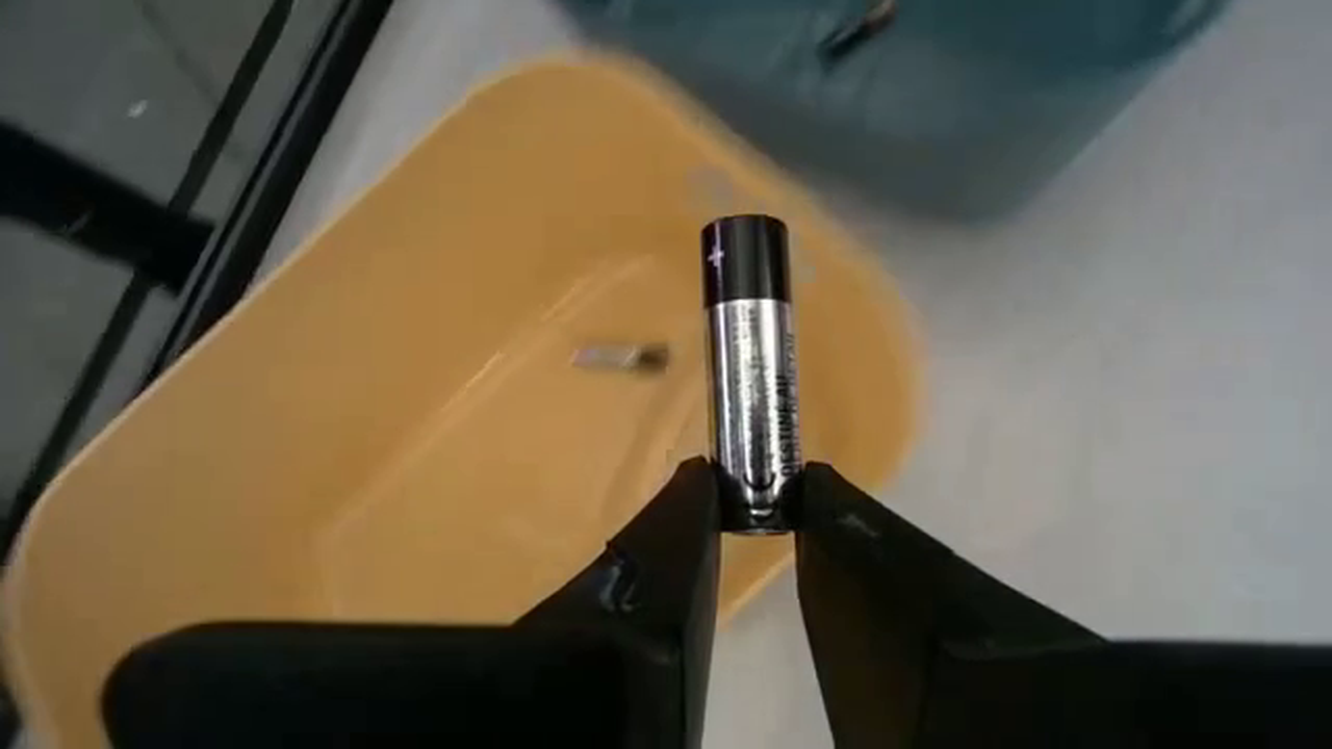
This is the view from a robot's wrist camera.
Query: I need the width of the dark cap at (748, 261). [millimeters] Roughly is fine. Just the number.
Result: 13
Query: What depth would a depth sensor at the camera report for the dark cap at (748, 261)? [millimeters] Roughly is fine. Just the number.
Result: 104
